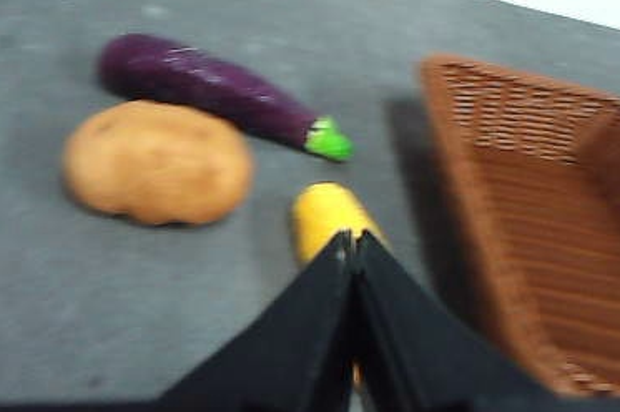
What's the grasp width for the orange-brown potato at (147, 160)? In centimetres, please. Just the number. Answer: 6.1
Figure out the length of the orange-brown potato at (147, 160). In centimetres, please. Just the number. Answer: 9.3
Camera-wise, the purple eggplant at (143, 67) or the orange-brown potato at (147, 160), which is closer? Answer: orange-brown potato
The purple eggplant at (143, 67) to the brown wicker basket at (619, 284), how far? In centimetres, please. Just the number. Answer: 33.2
